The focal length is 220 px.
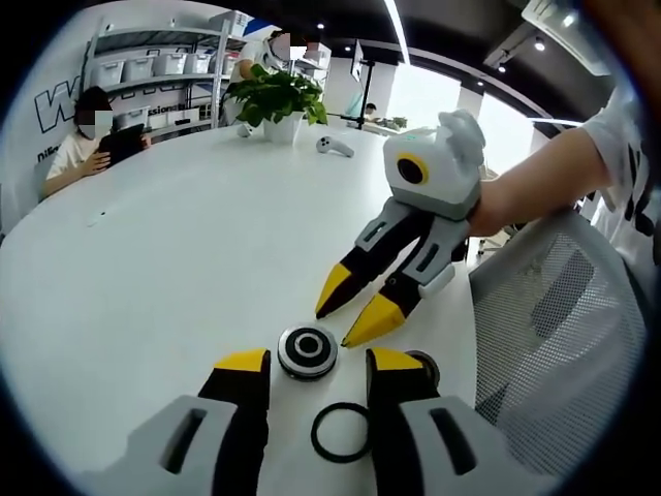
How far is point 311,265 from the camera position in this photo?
0.774ft

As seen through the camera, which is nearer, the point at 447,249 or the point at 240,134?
the point at 447,249

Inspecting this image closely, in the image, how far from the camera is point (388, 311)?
14.2cm

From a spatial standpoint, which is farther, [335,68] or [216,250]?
[335,68]

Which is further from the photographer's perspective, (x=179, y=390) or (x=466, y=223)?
(x=466, y=223)

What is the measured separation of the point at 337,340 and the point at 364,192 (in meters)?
0.335

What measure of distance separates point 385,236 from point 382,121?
4.064m

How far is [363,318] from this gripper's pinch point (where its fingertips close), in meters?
0.042

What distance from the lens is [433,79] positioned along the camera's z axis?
3.276m

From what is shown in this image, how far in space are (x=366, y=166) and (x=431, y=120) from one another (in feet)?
15.210

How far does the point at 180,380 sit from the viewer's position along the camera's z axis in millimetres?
111

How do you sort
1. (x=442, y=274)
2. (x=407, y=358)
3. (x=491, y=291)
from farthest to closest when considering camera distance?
1. (x=491, y=291)
2. (x=442, y=274)
3. (x=407, y=358)

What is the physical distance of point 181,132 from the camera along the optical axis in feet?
5.803

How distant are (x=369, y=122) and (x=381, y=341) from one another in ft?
13.377

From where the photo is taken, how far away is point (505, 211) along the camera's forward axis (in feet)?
0.584

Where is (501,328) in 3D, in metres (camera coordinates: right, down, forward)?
(0.203, 0.090, 0.186)

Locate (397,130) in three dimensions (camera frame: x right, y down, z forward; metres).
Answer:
(1.176, -2.077, 3.209)

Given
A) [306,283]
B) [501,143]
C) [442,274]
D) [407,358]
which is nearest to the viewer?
[407,358]

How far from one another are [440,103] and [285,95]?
4786 mm

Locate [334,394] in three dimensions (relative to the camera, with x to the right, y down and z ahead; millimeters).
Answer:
(4, 100, 131)

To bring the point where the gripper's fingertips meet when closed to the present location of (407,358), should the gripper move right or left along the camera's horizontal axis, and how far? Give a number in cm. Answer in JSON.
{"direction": "right", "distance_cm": 3.5}

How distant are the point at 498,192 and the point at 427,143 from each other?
0.123 m

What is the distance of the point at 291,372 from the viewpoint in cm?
12.9

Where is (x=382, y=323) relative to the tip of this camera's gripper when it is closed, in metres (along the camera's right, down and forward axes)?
(0.034, -0.008, 0.028)

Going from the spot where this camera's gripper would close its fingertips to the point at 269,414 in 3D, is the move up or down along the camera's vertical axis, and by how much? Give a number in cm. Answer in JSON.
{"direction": "down", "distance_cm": 4.9}

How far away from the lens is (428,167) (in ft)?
0.454

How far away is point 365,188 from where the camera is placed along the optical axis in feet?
1.494
